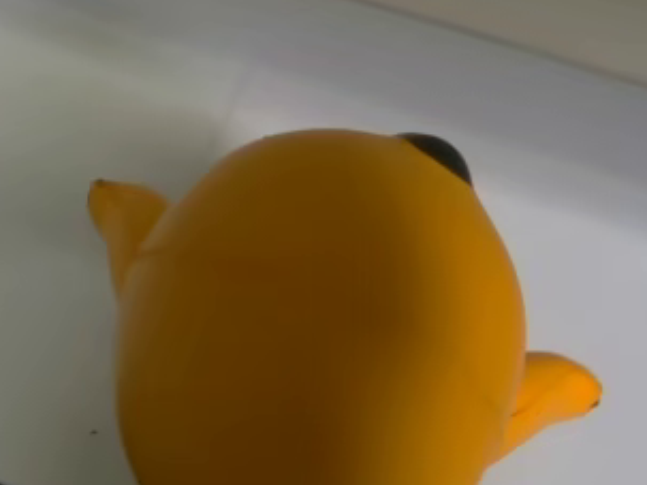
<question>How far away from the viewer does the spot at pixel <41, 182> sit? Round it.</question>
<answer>0.21 m</answer>
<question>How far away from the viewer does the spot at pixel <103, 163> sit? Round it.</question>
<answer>0.21 m</answer>
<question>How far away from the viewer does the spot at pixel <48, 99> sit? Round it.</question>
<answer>0.22 m</answer>
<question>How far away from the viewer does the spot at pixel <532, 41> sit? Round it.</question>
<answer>0.25 m</answer>
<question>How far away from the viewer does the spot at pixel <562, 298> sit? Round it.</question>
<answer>0.21 m</answer>
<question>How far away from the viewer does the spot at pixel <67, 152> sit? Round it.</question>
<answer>0.21 m</answer>
